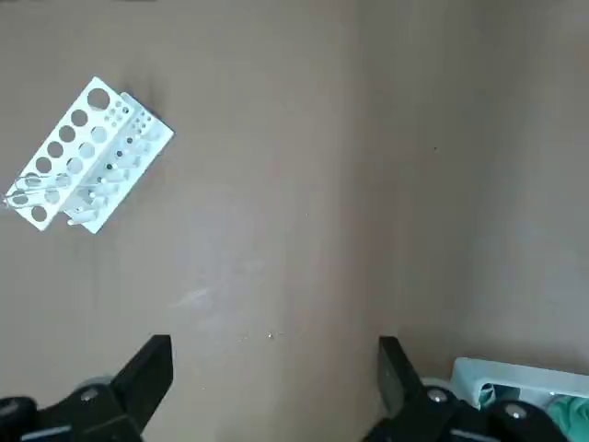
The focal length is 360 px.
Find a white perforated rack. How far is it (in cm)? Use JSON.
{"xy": [103, 145], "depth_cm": 48.7}
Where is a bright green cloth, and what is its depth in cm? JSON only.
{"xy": [569, 412], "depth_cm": 61.6}
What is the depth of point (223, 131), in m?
0.583
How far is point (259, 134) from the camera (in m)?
0.584
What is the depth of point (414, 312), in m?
0.628
